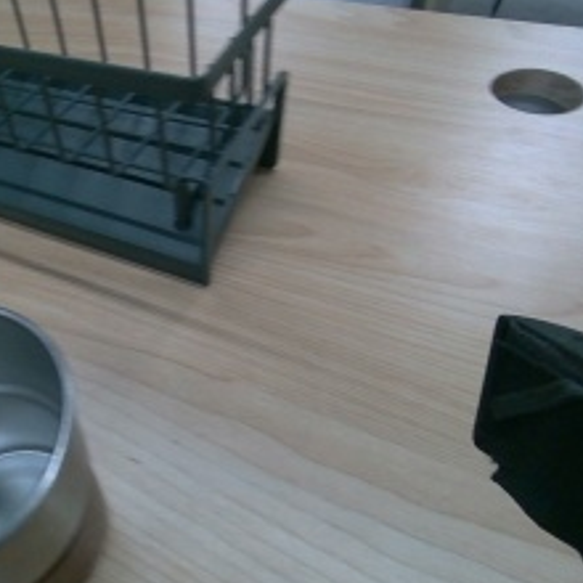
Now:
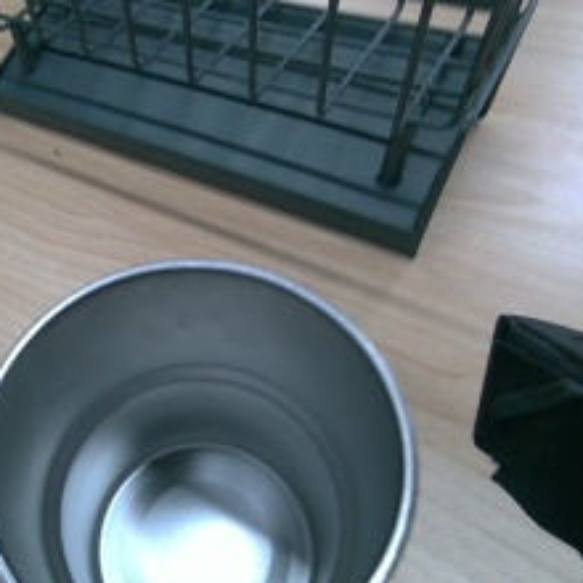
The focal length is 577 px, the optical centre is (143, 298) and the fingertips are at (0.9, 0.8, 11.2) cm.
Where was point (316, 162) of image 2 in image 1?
[129, 212]
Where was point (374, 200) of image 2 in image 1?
[172, 240]
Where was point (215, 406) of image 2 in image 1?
[21, 419]
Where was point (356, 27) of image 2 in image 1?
[160, 100]
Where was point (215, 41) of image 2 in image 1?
[44, 115]
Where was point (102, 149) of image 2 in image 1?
out of view
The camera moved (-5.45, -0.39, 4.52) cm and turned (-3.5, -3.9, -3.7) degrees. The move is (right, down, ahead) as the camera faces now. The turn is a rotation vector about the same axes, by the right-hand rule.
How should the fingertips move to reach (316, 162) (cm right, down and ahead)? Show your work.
Match in image 1: (129, 212)
Lens distortion: small
Corrected for the turn = (129, 212) rotated by (3.5, 3.9, 3.7) degrees = (175, 176)
Disparity in x = 175 - 316 = -141 px
Pixels from centre = 175 - 143 = 32 px
Depth = (focal length * move right - pixels from centre * move ahead) / disparity = (577 * (-5.45) - 32 * 4.52) / (-141) = (-3144.65 - 144.64) / (-141) = -3289.29 / (-141) = 23.3 cm
Right of the camera = (x - centre x) * depth / focal length = (316 - 143) * 23.3 / 577 = 7.0 cm
Down from the camera = (y - centre y) * depth / focal length = (162 - 298) * 23.3 / 577 = -5.5 cm
Offset = (right, down, depth) - fingertips = (7.0, -5.5, 23.3) - (0.9, 0.8, 11.2) = (6.1, -6.3, 12.1) cm
Between the fingers? no
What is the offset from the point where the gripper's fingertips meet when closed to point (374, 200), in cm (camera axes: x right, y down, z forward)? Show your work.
Match in image 1: (172, 240)
Lens distortion: small
Corrected for the turn = (172, 240) rotated by (3.5, 3.9, 3.7) degrees = (217, 207)
Disparity in x = 217 - 374 = -157 px
Pixels from centre = 217 - 143 = 74 px
Depth = (focal length * move right - pixels from centre * move ahead) / disparity = (577 * (-5.45) - 74 * 4.52) / (-157) = (-3144.65 - 334.48) / (-157) = -3479.13 / (-157) = 22.2 cm
Right of the camera = (x - centre x) * depth / focal length = (374 - 143) * 22.2 / 577 = 8.9 cm
Down from the camera = (y - centre y) * depth / focal length = (200 - 298) * 22.2 / 577 = -3.8 cm
Offset = (right, down, depth) - fingertips = (8.9, -3.8, 22.2) - (0.9, 0.8, 11.2) = (8.0, -4.6, 11.0) cm
Between the fingers? no
